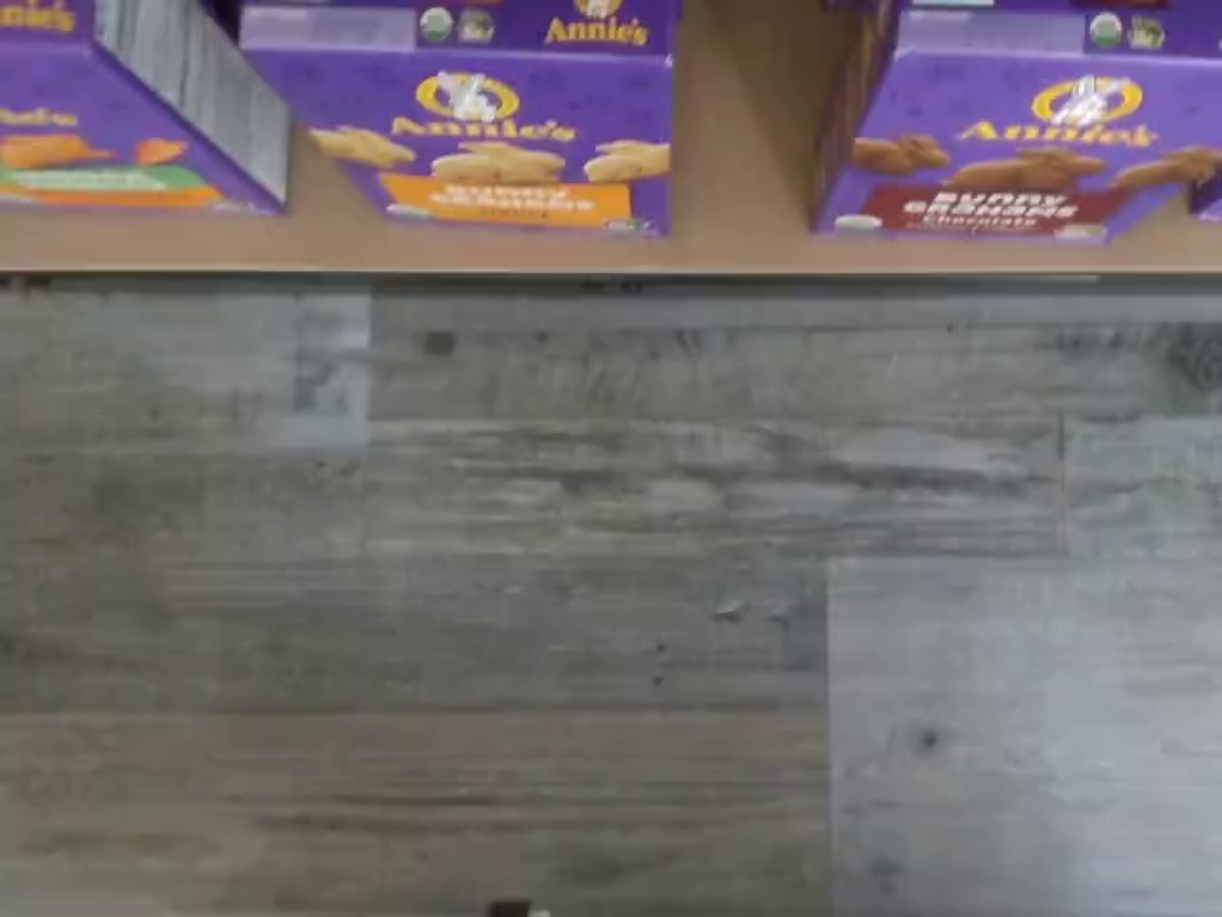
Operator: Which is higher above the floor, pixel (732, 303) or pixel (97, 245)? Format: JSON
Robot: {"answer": "pixel (97, 245)"}
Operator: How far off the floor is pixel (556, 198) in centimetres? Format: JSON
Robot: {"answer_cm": 13.3}
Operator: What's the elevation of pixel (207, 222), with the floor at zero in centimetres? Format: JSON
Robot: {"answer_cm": 7.3}
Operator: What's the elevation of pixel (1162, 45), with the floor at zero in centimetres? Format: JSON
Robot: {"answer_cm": 26.8}
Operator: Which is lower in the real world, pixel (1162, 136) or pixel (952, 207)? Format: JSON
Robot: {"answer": "pixel (952, 207)"}
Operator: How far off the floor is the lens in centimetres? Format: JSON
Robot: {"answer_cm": 61.6}
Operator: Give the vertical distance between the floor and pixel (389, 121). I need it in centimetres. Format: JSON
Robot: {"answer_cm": 21.3}
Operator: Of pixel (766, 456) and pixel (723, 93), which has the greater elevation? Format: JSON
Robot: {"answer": "pixel (723, 93)"}
